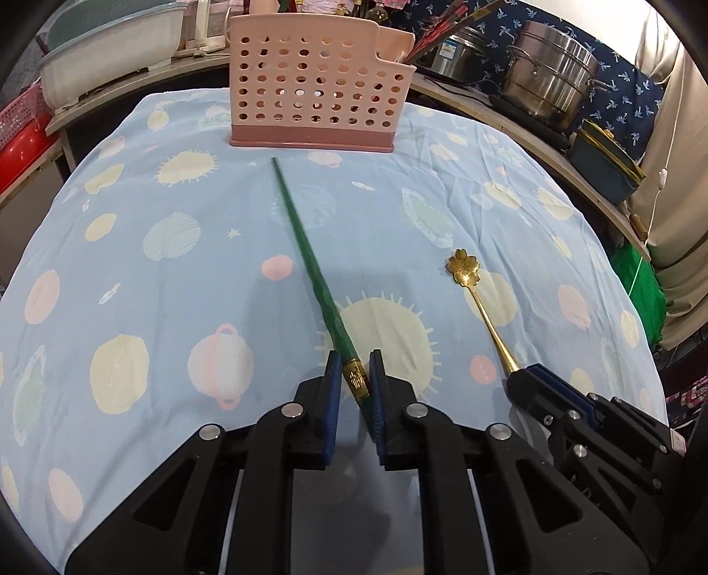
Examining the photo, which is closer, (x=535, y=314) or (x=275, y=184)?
(x=535, y=314)

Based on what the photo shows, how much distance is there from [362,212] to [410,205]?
0.154 ft

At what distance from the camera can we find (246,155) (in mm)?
232

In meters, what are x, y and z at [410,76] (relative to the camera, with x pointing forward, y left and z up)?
(0.209, -0.056, 0.211)

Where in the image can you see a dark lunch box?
[606, 159]

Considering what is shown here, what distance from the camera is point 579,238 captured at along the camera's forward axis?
0.851 feet

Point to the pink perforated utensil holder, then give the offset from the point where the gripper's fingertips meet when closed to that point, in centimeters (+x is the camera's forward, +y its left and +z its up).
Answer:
(317, 89), offset (7.7, 3.5, 22.3)

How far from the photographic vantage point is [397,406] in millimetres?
84

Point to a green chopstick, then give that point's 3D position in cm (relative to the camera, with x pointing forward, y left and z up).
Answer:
[305,256], at (16.6, 3.0, 1.9)

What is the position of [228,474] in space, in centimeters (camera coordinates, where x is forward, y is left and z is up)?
(5.9, 3.6, -5.4)

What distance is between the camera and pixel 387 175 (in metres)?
0.244

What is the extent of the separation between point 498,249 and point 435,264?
0.236 ft

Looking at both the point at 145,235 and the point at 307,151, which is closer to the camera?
the point at 145,235

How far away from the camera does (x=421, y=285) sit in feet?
0.560

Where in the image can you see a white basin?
(106,49)

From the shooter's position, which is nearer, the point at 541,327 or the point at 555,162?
the point at 541,327

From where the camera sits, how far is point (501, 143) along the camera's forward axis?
1.244 ft

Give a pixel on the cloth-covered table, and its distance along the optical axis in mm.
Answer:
(155, 309), 125 mm

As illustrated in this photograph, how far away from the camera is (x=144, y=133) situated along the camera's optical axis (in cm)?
24.2

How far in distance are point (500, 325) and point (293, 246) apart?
0.481ft

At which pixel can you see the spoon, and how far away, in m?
(480, 300), 0.173 m

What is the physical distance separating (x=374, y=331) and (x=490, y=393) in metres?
0.077

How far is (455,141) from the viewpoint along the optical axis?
0.342 meters
